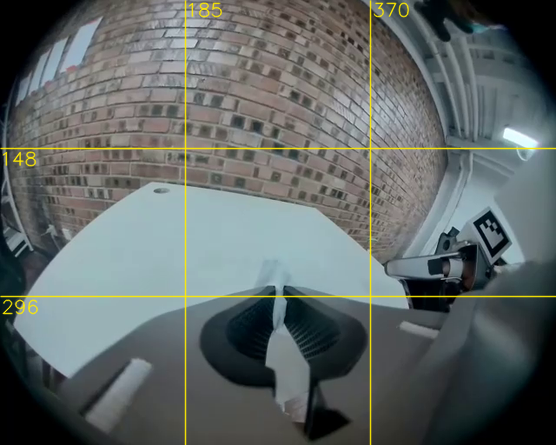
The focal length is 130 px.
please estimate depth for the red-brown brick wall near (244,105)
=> 38.8cm
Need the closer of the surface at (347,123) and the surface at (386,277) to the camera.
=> the surface at (386,277)
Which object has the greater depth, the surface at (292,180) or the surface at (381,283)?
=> the surface at (292,180)
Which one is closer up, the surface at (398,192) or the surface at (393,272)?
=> the surface at (393,272)
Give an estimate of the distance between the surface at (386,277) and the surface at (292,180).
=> 53.2cm
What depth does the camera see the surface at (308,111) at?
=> 45.8cm
